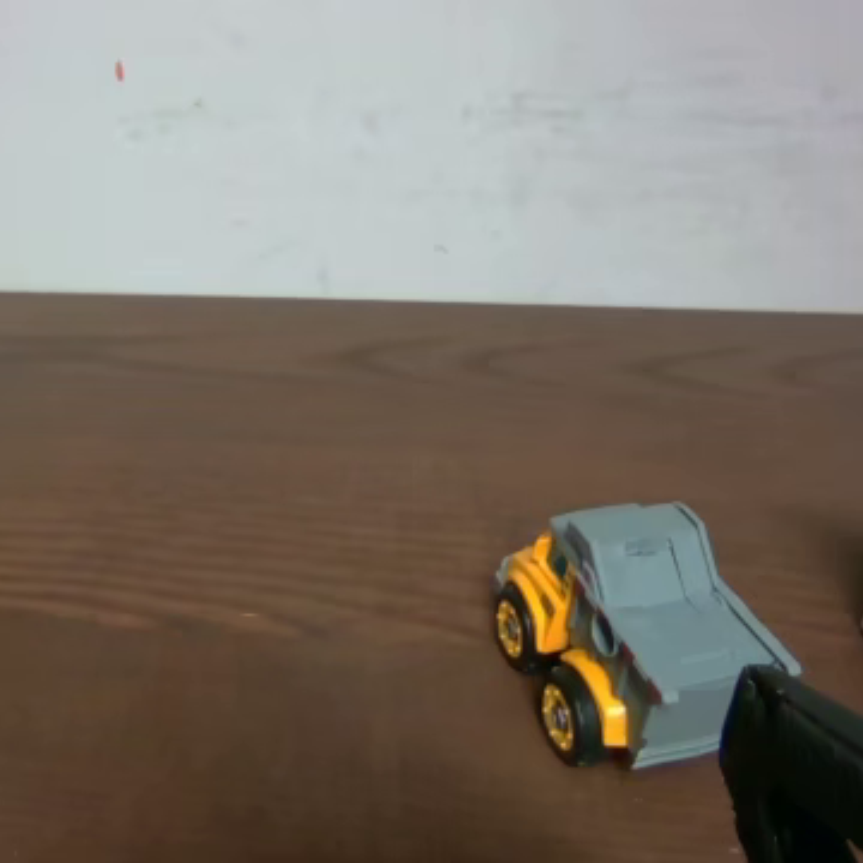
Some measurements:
The distance from the fingertips to the truck is 17.6 centimetres.
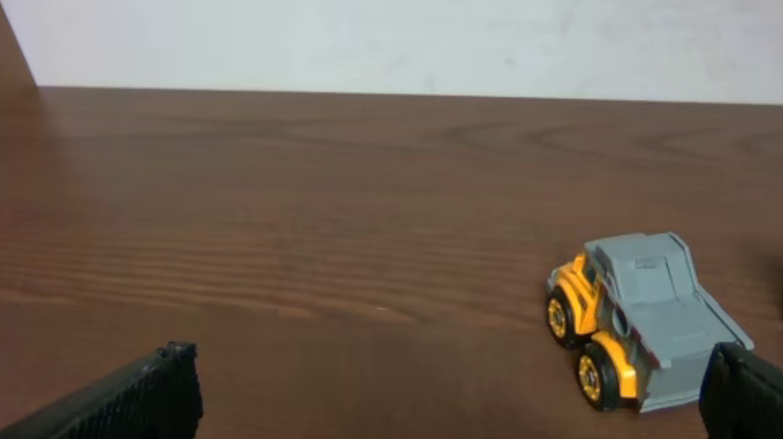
The distance from the fingertips to the truck is 17.9 centimetres.
